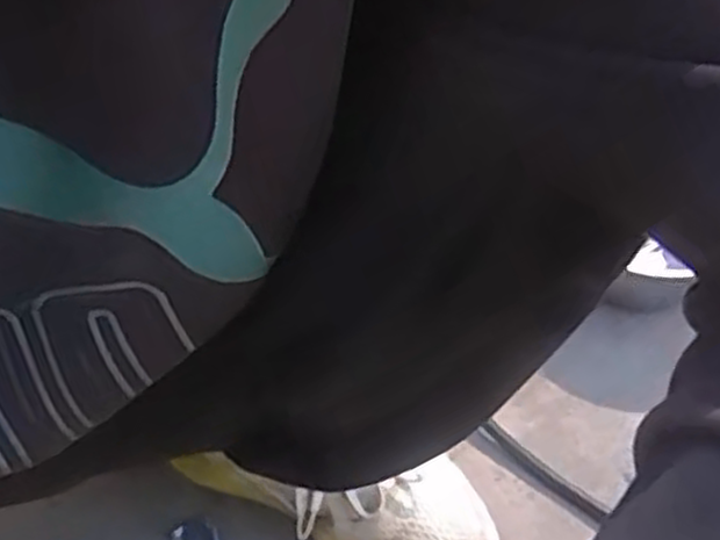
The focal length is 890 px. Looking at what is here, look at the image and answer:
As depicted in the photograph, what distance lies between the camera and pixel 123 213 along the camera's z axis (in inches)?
9.65

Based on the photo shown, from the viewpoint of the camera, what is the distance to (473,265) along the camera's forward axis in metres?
0.284

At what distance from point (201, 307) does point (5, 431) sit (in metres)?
0.080

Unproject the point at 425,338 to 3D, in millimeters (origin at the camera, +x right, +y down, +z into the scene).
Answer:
(24, 25, 320)

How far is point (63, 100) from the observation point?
0.223m

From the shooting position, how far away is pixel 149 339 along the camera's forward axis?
27.3 cm

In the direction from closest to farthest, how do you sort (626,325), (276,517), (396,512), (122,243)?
(122,243)
(396,512)
(276,517)
(626,325)

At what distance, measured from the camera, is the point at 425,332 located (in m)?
0.316

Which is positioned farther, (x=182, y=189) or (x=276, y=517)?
(x=276, y=517)

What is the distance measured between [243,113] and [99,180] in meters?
0.042

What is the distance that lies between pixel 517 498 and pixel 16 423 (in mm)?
432

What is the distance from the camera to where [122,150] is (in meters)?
0.235

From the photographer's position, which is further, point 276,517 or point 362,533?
point 276,517

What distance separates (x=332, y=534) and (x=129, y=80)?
425mm

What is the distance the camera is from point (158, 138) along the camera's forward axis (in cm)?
23.4

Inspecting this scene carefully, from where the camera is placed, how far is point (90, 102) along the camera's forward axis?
0.226 metres

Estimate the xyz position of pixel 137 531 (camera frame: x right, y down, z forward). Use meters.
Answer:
(-0.159, 0.187, 0.634)

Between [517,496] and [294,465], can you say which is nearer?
[294,465]

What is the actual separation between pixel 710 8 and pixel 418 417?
0.222 meters

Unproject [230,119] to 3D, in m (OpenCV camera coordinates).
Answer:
(-0.033, -0.038, 0.231)

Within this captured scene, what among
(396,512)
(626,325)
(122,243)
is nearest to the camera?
(122,243)

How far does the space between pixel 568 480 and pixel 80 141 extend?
1.650 feet

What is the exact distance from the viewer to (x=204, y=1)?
8.46 inches
